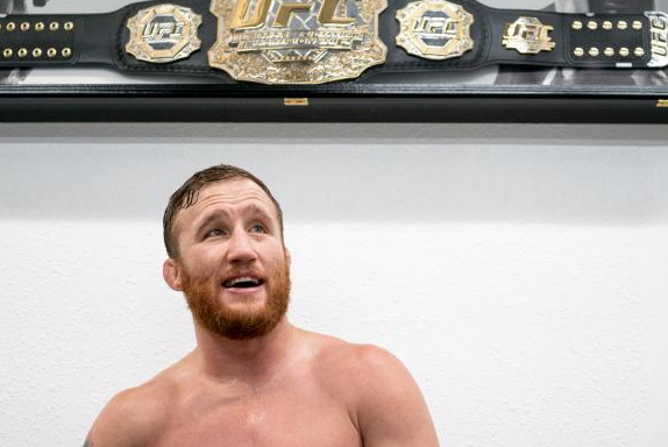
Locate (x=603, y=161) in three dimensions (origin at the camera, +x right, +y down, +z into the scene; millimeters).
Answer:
(509, -118, 1999)

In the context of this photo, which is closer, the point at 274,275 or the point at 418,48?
the point at 274,275

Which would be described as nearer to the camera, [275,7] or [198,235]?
[198,235]

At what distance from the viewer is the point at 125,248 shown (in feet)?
6.58

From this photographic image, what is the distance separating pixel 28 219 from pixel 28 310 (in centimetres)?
18

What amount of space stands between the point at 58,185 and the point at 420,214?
2.30 ft

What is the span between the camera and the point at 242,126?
206cm

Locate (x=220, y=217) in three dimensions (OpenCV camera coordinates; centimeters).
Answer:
(-17, -1, 161)

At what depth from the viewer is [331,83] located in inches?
77.2

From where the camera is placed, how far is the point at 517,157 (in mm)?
2005

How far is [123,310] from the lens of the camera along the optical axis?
77.7 inches

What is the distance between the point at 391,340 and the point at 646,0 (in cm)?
81

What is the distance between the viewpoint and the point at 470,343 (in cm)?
191

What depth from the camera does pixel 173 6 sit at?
205 cm

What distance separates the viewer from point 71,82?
202 centimetres

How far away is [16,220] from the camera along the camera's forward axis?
6.69 feet

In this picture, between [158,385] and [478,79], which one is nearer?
[158,385]

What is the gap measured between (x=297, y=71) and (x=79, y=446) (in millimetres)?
789

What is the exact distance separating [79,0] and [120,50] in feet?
0.50

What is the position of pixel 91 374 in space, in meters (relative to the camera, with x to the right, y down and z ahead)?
(-0.44, 0.28, 1.94)

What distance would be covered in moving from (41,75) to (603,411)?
121cm
